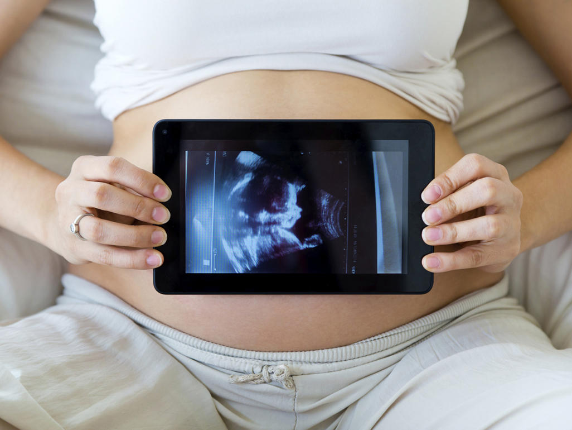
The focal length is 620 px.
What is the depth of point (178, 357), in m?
0.47
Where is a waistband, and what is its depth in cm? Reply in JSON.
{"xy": [308, 356], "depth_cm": 45.6}
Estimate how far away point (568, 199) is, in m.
0.48
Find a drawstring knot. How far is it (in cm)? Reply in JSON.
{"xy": [266, 376], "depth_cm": 44.9}
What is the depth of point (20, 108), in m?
0.56
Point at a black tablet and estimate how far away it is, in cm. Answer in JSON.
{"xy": [294, 206], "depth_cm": 42.0}
